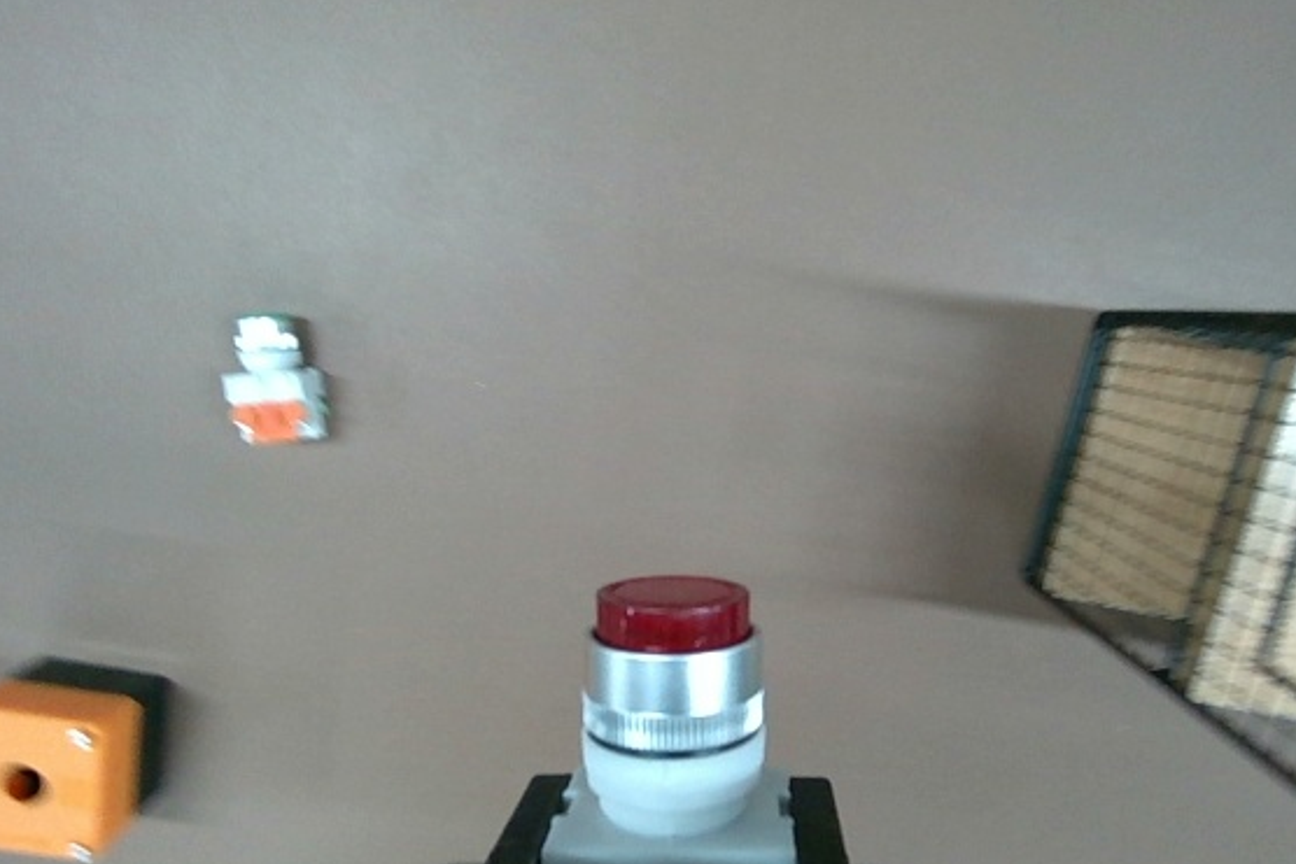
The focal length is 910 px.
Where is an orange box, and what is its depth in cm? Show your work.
Pixel: (64, 762)
Opposite edges: (53, 857), (64, 687)
Size in pixels = √((64 − 53)² + (857 − 687)²) = 170 px
Real size ≈ 8.5 cm
Distance = focal length × real size / size in pixels = 910 × 8.5 / 170 = 45.5 cm
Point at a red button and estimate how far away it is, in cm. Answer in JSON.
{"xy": [672, 720], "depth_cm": 12.9}
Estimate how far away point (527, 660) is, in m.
0.52
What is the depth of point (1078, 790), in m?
0.56
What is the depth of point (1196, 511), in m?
0.38
